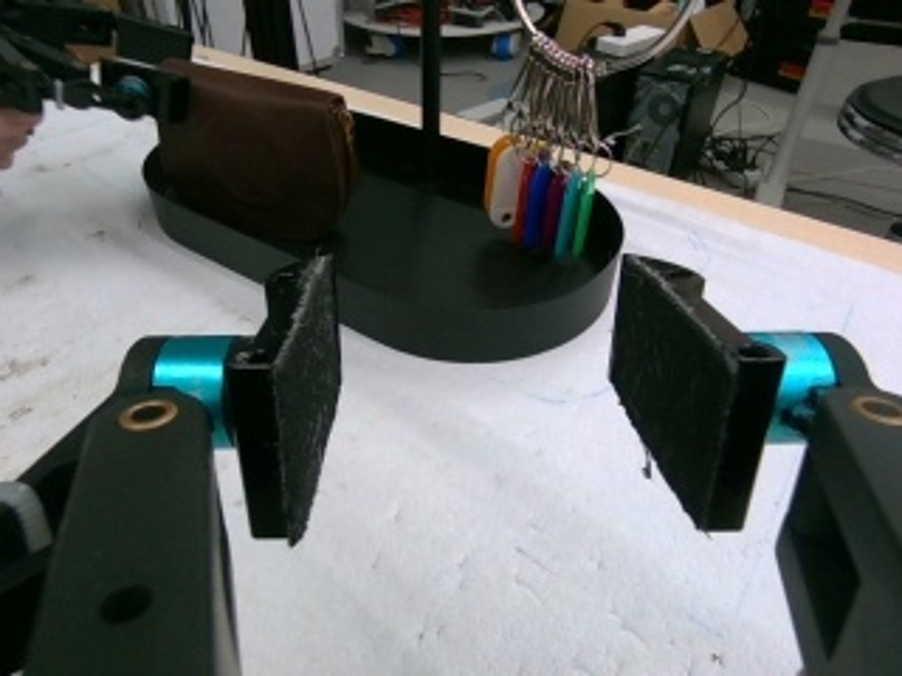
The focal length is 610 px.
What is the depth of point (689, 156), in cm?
173.2
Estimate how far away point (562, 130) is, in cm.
28.4
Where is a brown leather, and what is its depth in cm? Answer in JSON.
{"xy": [260, 161], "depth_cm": 32.0}
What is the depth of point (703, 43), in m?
2.192
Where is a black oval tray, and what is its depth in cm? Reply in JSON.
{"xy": [480, 311], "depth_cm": 25.2}
